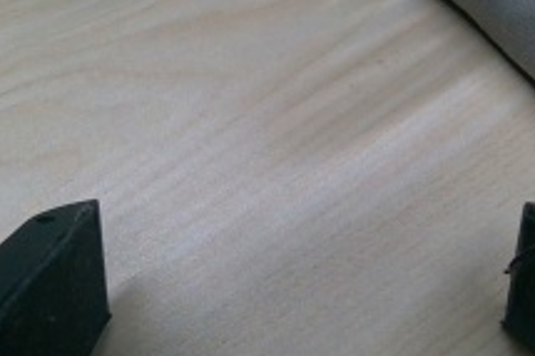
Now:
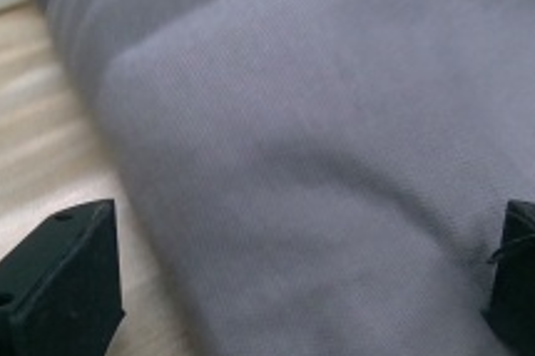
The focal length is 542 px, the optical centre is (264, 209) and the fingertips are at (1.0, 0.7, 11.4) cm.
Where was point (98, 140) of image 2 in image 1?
[478, 42]
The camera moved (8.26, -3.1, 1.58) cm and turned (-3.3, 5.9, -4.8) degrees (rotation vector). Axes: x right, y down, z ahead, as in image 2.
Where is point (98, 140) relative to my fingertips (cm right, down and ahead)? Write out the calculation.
Same point in image 1: (478, 42)
Lens distortion: small
With the camera's turn undone = (478, 42) rotated by (3.3, -5.9, 4.8) degrees = (433, 30)
Shift in x = 433 - 98 = 335 px
Pixels from centre = 433 - 264 = 169 px
Depth = (focal length * move right - pixels from centre * move ahead) / shift = (542 * 8.26 - 169 * 1.58) / 335 = (4476.92 - 267.02) / 335 = 4209.9 / 335 = 12.6 cm
Right of the camera = (x - centre x) * depth / focal length = (98 - 264) * 12.6 / 542 = -3.9 cm
Down from the camera = (y - centre y) * depth / focal length = (140 - 209) * 12.6 / 542 = -1.6 cm
Offset = (right, down, depth) - fingertips = (-3.9, -1.6, 12.6) - (1.0, 0.7, 11.4) = (-4.9, -2.3, 1.2) cm
Is that point where the fingertips would close? no
